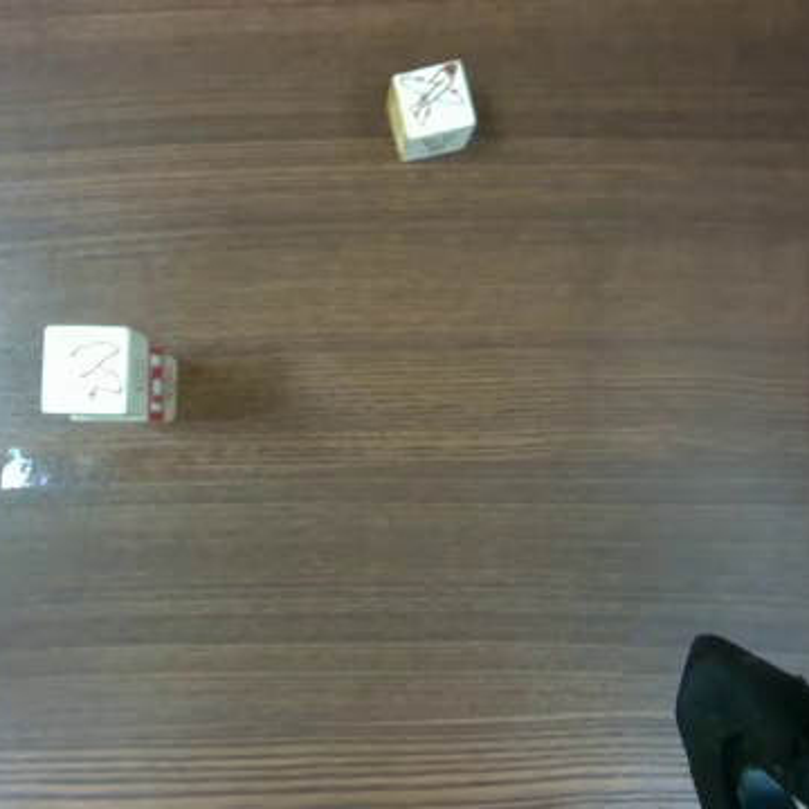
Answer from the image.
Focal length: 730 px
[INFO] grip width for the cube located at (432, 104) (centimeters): 3.5
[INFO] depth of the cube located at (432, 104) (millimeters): 320
